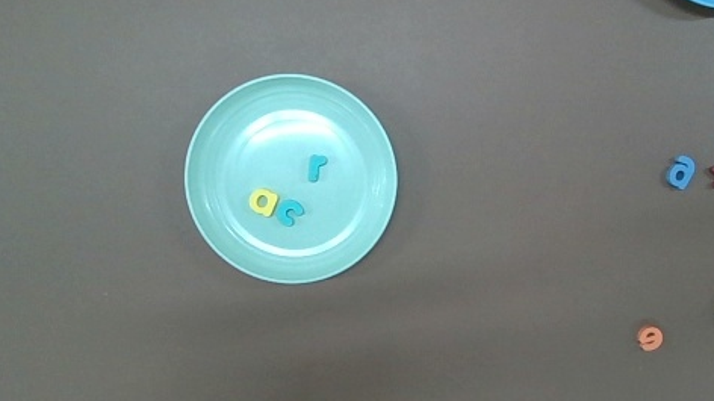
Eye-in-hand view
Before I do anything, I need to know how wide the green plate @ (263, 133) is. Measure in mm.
around 198 mm
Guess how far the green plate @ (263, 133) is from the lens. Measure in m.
around 0.564 m
